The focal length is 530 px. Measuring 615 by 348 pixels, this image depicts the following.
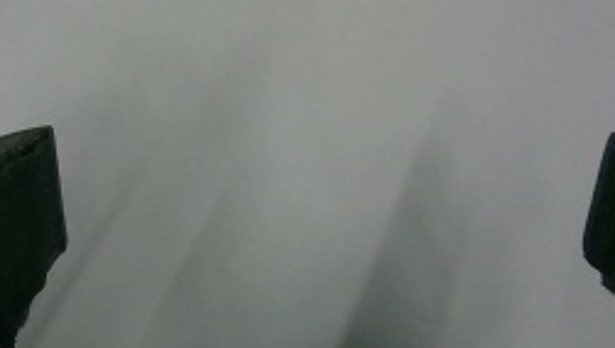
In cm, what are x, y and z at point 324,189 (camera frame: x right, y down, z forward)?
(0.4, 0.4, 14.5)

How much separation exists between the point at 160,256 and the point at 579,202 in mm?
116

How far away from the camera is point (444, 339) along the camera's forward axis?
13.6cm

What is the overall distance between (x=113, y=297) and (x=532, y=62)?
0.461 feet

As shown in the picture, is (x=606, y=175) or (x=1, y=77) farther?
(x=1, y=77)

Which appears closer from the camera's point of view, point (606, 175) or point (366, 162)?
point (606, 175)

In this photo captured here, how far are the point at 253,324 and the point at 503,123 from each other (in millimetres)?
92

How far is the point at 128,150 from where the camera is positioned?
0.460ft

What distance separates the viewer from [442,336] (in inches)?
5.36

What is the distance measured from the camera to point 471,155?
0.155m

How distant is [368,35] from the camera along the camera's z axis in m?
0.164

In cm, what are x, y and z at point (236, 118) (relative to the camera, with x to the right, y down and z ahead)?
(-2.0, -1.6, 14.8)

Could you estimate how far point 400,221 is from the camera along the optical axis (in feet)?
0.476

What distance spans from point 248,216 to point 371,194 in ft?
0.110

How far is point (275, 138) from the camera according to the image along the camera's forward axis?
0.148 metres

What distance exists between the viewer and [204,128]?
0.478ft

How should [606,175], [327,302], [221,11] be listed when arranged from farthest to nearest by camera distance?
[221,11]
[327,302]
[606,175]

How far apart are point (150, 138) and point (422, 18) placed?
0.306 ft

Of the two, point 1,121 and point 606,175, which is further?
point 1,121

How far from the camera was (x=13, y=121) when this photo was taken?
0.138 metres

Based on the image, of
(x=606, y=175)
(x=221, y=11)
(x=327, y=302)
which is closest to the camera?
(x=606, y=175)

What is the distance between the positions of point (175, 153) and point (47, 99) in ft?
0.128

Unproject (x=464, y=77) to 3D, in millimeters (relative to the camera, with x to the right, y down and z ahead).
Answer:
(48, -30, 164)
